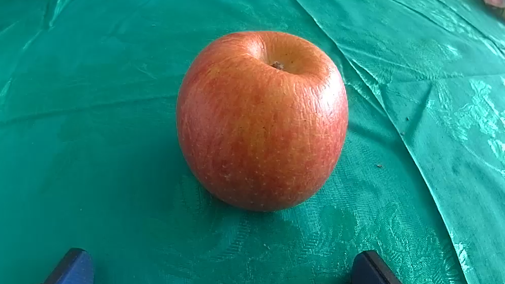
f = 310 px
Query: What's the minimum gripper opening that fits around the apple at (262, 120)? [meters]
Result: 0.058 m
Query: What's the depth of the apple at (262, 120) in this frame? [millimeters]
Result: 89 mm
